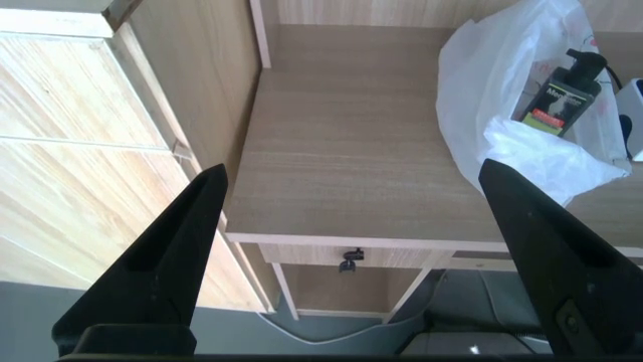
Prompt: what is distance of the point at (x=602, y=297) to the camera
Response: 0.074 metres.

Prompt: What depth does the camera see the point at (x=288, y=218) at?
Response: 0.425 metres.

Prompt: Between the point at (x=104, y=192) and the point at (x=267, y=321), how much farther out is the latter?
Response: 0.567 metres.

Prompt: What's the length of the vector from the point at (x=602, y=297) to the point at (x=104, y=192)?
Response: 0.508 metres.

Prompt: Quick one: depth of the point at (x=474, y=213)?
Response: 0.432 metres.

